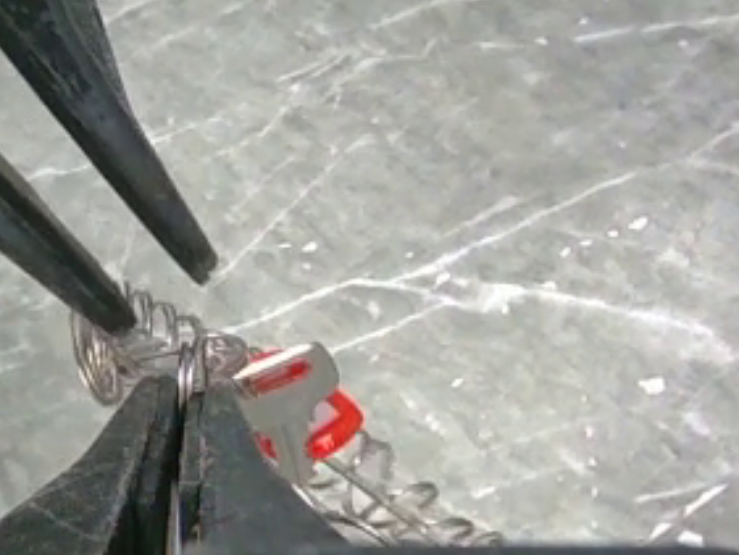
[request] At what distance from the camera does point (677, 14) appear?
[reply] 479 millimetres
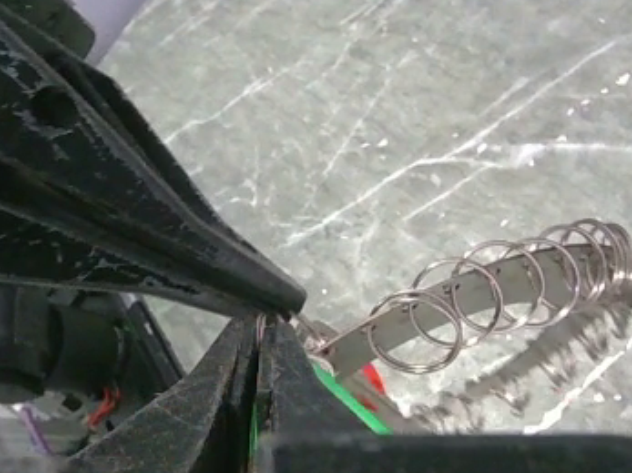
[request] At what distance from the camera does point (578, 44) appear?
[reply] 408 millimetres
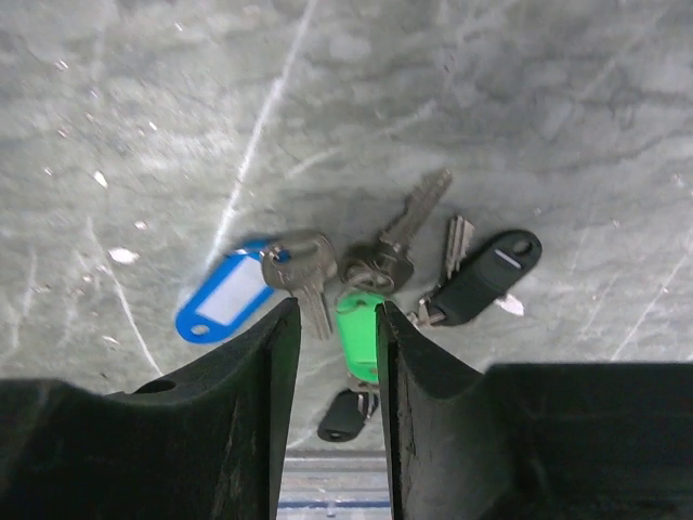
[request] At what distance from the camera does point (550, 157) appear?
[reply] 127 millimetres
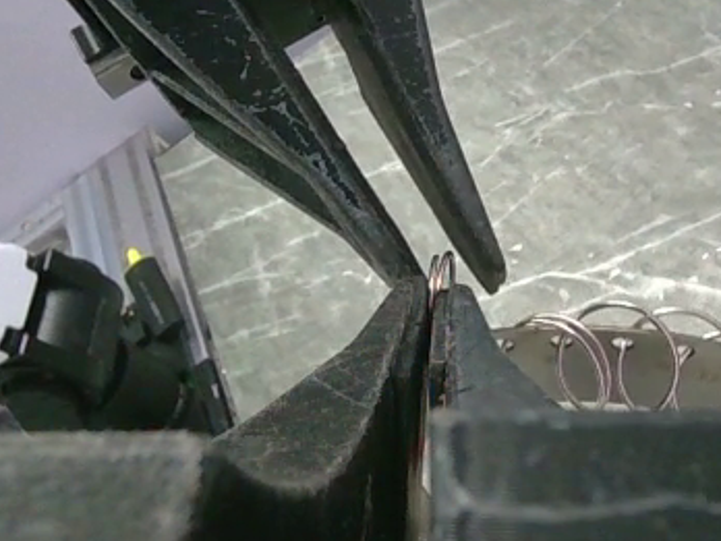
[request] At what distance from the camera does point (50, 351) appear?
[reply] 457 millimetres
